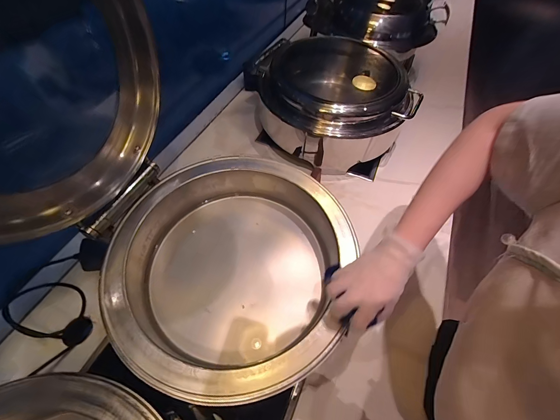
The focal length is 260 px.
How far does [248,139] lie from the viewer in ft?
2.66

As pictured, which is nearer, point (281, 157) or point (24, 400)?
point (24, 400)

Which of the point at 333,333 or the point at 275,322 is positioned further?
the point at 275,322

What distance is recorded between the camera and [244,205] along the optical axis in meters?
0.61

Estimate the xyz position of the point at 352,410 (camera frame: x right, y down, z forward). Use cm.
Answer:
(12.3, 34.3, 44.9)

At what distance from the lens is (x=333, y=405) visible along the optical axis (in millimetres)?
454

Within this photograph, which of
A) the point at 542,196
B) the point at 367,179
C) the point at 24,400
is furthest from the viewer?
the point at 367,179

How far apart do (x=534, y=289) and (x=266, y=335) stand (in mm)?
373

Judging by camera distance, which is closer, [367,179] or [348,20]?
[367,179]

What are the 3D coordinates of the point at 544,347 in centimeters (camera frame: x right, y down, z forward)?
(20.4, 10.6, 20.2)

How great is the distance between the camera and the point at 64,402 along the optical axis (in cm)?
32.1

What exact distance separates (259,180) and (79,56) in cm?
93.7

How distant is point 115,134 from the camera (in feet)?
1.56

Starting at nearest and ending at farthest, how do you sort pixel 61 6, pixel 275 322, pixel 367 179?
1. pixel 275 322
2. pixel 367 179
3. pixel 61 6

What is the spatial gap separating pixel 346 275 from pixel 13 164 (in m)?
0.89

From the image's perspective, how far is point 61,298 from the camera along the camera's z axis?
1.754 feet

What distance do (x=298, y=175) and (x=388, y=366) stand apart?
0.40 meters

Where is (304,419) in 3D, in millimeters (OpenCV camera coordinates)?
(42, 354, 442)

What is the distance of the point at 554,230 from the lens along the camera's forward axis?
220mm

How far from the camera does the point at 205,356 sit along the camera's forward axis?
433 millimetres

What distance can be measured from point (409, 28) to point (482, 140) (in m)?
0.78

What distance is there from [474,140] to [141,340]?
1.779 feet

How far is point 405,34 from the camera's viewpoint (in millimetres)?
902
